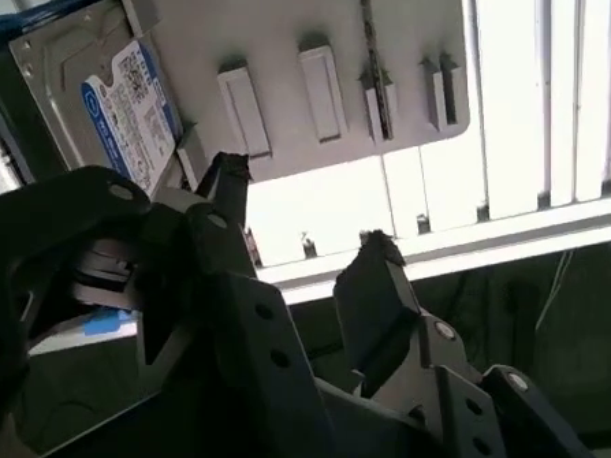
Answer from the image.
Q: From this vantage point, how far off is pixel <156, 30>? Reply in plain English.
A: 11.8 in.
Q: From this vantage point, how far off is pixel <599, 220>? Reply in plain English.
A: 14.9 in.
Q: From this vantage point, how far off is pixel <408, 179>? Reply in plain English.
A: 14.2 in.
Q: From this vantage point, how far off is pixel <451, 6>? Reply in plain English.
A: 11.9 in.
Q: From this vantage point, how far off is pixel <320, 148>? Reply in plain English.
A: 13.3 in.
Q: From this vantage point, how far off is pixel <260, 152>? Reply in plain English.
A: 12.9 in.
